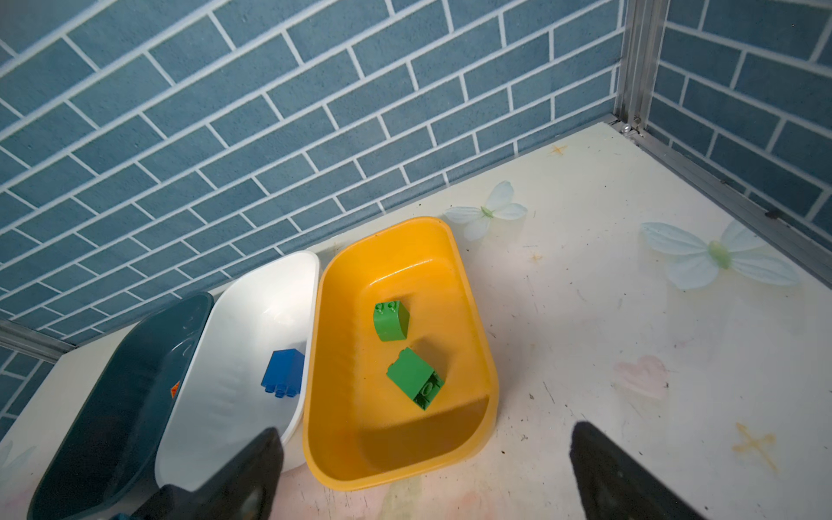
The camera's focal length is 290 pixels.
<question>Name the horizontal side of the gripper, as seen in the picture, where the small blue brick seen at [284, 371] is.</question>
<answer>left</answer>
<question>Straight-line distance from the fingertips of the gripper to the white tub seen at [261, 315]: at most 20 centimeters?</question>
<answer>nope</answer>
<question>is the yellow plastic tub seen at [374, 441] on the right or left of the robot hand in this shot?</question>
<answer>left</answer>
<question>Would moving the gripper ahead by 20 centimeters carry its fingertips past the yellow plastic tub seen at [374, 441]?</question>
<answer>yep</answer>
